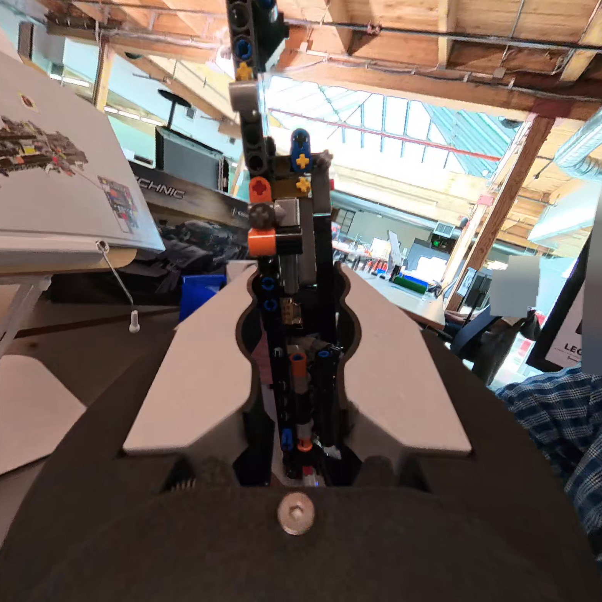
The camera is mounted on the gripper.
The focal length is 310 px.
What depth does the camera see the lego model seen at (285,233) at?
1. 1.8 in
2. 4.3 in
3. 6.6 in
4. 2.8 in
2

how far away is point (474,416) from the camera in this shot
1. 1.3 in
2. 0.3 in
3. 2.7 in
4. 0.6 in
3

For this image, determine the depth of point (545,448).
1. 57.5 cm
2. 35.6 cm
2

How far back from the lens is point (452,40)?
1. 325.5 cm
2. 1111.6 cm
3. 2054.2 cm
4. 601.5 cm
1

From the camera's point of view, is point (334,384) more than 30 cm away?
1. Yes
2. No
2

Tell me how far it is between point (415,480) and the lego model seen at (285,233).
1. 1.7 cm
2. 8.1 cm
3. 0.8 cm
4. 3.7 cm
2

